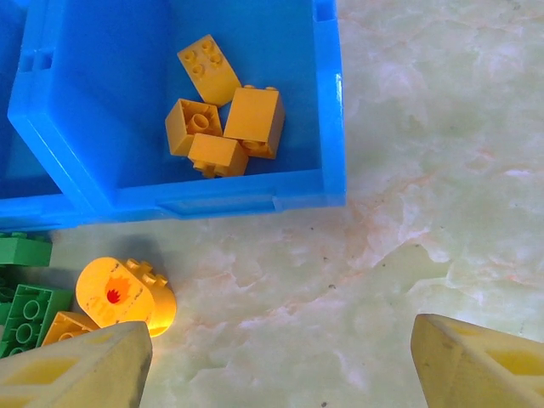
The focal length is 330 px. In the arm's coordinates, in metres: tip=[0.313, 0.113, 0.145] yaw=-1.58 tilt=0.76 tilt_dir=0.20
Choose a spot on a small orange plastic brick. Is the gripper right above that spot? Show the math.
Small orange plastic brick: pixel (212, 76)
Where the gripper would land: (320, 318)
Offset right in the image ≈ -0.069 m
Offset up in the image ≈ 0.180 m
Image right, in the arm's axes = (cos(yaw), sin(yaw)) = (cos(-1.58), sin(-1.58)) = (-0.009, -1.000)
Image up, in the arm's axes = (-sin(yaw), cos(yaw)) = (1.000, -0.009)
Move = offset right * image right + offset up * image up = -0.069 * (-0.009, -1.000) + 0.180 * (1.000, -0.009) = (0.181, 0.067) m
New position = tip + move = (0.313, 0.113) + (0.181, 0.067) = (0.494, 0.180) m
Distance to move = sqrt(0.181^2 + 0.067^2) = 0.193 m
Lined up (within 0.02 m)? 0.193 >= 0.02, so no
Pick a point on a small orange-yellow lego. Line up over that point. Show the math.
Small orange-yellow lego: pixel (256, 119)
Where the gripper would land: (320, 318)
Offset right in the image ≈ -0.031 m
Offset up in the image ≈ 0.130 m
Image right, in the arm's axes = (cos(yaw), sin(yaw)) = (cos(-1.58), sin(-1.58)) = (-0.009, -1.000)
Image up, in the arm's axes = (-sin(yaw), cos(yaw)) = (1.000, -0.009)
Move = offset right * image right + offset up * image up = -0.031 * (-0.009, -1.000) + 0.130 * (1.000, -0.009) = (0.130, 0.030) m
New position = tip + move = (0.313, 0.113) + (0.130, 0.030) = (0.443, 0.143) m
Distance to move = sqrt(0.130^2 + 0.030^2) = 0.133 m
Lined up already (within 0.02 m)? 0.133 >= 0.02, so no
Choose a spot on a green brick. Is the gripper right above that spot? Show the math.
Green brick: pixel (19, 250)
Where the gripper would land: (320, 318)
Offset right in the image ≈ -0.213 m
Offset up in the image ≈ 0.052 m
Image right, in the arm's axes = (cos(yaw), sin(yaw)) = (cos(-1.58), sin(-1.58)) = (-0.009, -1.000)
Image up, in the arm's axes = (-sin(yaw), cos(yaw)) = (1.000, -0.009)
Move = offset right * image right + offset up * image up = -0.213 * (-0.009, -1.000) + 0.052 * (1.000, -0.009) = (0.054, 0.213) m
New position = tip + move = (0.313, 0.113) + (0.054, 0.213) = (0.367, 0.326) m
Distance to move = sqrt(0.054^2 + 0.213^2) = 0.220 m
Lined up (within 0.02 m)? 0.220 >= 0.02, so no
